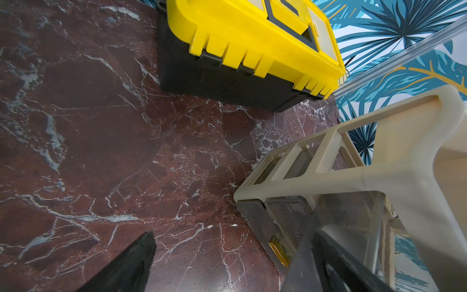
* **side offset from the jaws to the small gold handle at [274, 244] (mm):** 68 to the right
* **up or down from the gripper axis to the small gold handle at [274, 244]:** down
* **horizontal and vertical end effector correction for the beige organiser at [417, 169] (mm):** 135 to the right; 19 up
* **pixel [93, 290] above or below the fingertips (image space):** below
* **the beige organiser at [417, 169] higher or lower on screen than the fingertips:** higher
